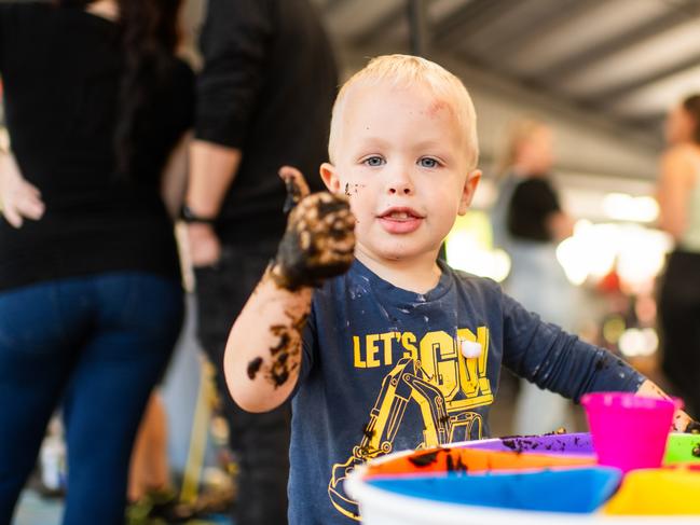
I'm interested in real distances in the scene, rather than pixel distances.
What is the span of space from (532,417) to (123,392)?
5.76ft

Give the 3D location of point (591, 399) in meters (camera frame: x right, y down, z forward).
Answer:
(0.19, 0.11, 0.56)

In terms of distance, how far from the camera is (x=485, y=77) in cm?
751

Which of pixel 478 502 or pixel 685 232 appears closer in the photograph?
pixel 478 502

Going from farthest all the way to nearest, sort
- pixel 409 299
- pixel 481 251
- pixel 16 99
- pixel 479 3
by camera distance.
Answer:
pixel 481 251 → pixel 479 3 → pixel 16 99 → pixel 409 299

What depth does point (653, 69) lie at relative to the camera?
641 centimetres

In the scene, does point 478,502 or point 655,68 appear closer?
point 478,502

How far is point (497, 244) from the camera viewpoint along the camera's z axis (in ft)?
9.29

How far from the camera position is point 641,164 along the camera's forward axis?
891 centimetres

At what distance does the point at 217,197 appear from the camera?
1174mm

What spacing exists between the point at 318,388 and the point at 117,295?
515 mm

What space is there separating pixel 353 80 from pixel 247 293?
0.51m

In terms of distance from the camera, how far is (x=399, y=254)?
698mm

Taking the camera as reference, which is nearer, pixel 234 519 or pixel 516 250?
pixel 234 519

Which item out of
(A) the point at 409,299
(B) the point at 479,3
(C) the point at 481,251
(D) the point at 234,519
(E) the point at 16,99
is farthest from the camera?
(C) the point at 481,251

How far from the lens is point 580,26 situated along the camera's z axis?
6.07 m

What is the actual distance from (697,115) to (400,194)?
200 cm

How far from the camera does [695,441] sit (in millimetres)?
657

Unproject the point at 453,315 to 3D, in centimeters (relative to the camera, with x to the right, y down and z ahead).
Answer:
(11, 5, 73)

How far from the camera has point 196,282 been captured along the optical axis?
4.01ft

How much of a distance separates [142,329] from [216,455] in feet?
5.49

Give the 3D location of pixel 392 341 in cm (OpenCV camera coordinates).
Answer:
(4, 8, 69)

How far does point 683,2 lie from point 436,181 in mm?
4456
